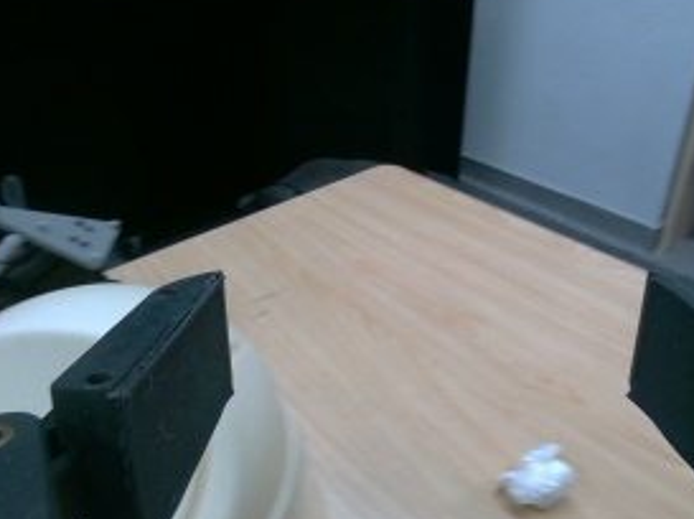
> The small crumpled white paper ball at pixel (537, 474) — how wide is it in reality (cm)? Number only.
3.7
